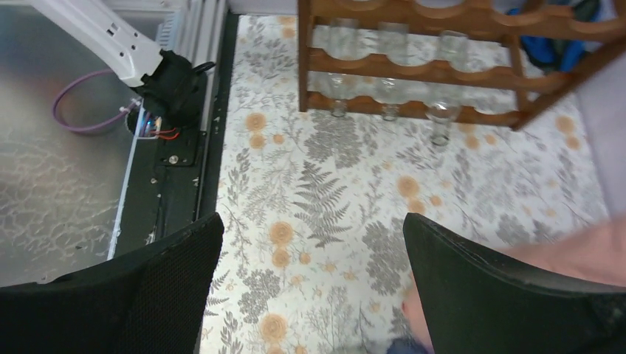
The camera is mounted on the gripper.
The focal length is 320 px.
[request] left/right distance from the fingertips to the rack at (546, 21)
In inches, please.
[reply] 11.1 right
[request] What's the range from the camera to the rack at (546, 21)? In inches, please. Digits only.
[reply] 15.2
